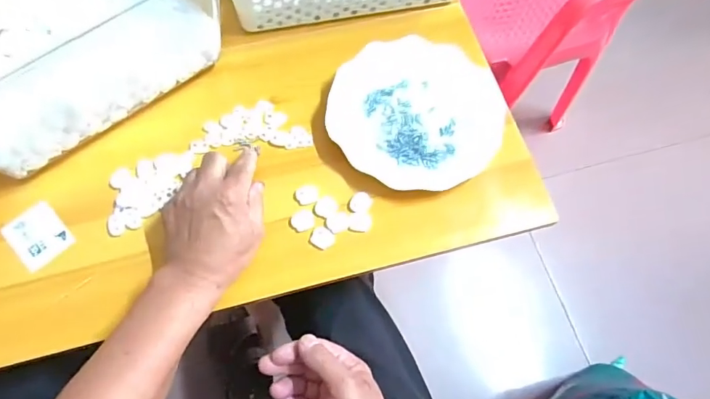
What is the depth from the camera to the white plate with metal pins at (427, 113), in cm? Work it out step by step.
Opposite edges: (325, 109), (508, 109)
True size across the view ≈ 20.0 cm
Apparent size = 508 - 325 = 183 px
Focal length ≈ 460 px
Depth = focal length × true size / apparent size = 460 × 20.0 / 183 = 50.3 cm
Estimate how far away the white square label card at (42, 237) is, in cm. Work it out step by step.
Opposite edges: (14, 253), (60, 218)
True size across the view ≈ 5.8 cm
Apparent size = √((60 - 14)² + (253 - 218)²) = 58 px
Depth = focal length × true size / apparent size = 460 × 5.8 / 58 = 46.0 cm
